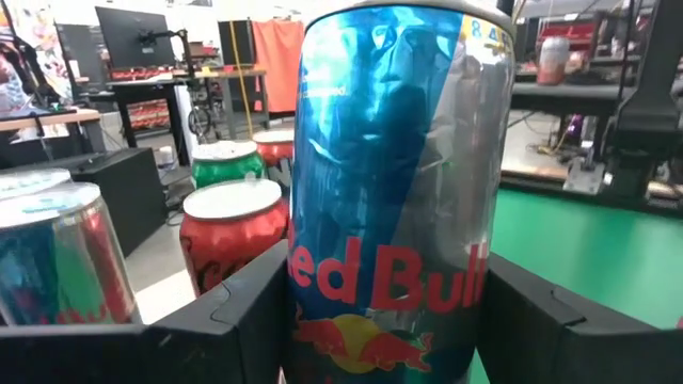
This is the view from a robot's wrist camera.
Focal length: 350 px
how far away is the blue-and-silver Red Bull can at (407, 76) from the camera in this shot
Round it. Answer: The depth is 6 cm.
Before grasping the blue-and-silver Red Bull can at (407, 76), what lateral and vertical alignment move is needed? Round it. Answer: 0 cm right and 5 cm up in the tool frame.
